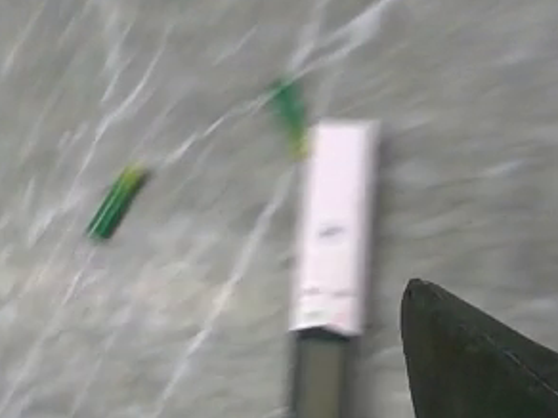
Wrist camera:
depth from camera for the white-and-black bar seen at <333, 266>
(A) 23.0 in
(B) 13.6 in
(B) 13.6 in

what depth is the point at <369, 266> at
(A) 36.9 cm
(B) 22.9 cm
(A) 36.9 cm

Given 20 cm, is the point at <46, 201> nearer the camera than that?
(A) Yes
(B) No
(B) No

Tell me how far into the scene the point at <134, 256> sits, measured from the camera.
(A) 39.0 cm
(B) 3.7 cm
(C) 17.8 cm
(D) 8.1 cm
(A) 39.0 cm

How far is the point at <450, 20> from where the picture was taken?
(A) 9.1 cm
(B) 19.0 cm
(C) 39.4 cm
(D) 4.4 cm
(C) 39.4 cm

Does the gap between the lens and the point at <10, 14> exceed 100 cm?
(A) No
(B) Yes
(A) No

